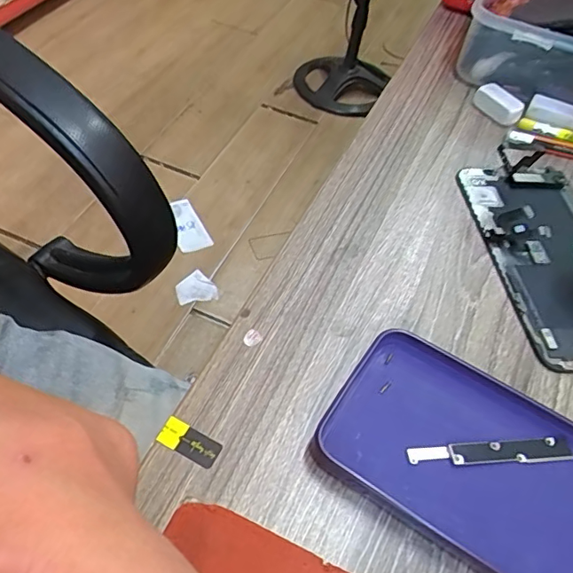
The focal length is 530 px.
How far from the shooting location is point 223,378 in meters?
0.224

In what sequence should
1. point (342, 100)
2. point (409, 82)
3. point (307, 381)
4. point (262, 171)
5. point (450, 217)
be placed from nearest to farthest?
1. point (307, 381)
2. point (450, 217)
3. point (409, 82)
4. point (262, 171)
5. point (342, 100)

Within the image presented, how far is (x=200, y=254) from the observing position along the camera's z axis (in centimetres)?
123.5

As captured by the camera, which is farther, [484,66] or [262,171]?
[262,171]

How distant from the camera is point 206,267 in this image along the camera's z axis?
4.017ft

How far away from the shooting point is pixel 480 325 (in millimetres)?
257

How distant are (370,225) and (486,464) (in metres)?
0.134

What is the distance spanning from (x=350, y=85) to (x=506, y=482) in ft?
5.192

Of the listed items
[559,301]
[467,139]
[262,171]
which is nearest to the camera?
[559,301]

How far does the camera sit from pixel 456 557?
0.189m

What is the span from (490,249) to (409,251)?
0.145 feet

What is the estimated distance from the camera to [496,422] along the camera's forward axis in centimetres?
21.8

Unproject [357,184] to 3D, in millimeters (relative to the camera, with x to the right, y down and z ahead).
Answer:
(40, -58, 311)

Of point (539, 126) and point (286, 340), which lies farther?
point (539, 126)

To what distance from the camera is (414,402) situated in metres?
0.222

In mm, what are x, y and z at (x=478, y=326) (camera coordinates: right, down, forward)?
(90, 19, 257)

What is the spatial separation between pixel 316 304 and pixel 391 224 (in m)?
0.071

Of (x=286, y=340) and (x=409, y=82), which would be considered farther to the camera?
(x=409, y=82)

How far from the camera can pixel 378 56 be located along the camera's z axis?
1850 millimetres

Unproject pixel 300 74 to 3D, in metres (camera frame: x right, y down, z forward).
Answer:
(0.038, -0.642, 1.657)

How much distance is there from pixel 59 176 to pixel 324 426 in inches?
47.99

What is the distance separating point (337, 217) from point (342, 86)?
4.881ft

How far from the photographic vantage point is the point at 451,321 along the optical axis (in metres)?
0.257
